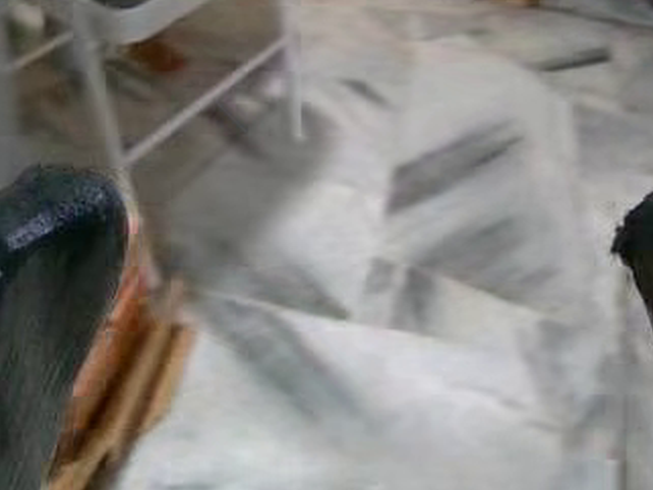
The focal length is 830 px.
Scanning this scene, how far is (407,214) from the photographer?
1295mm

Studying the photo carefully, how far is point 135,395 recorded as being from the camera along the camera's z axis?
95.6 cm

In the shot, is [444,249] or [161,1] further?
[444,249]

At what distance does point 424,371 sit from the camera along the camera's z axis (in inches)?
42.62

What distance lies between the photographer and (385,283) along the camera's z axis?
46.56 inches

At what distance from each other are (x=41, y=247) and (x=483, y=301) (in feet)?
3.710

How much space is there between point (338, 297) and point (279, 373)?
15.2 centimetres

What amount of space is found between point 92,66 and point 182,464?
18.09 inches

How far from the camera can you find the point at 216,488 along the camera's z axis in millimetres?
940

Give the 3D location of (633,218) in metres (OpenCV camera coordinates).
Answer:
(0.038, -0.003, 0.105)

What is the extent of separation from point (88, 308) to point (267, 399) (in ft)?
3.114

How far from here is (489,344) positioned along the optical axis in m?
1.126

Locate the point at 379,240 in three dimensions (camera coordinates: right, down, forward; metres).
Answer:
(0.078, -0.008, 1.246)

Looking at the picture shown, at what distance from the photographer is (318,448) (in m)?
0.989

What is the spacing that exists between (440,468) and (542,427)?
146 millimetres

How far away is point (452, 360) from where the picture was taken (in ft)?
3.605

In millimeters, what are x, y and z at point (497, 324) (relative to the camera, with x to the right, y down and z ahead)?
(232, 106, 1155)

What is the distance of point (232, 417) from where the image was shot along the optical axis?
3.289 feet

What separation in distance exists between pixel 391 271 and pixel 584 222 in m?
0.352
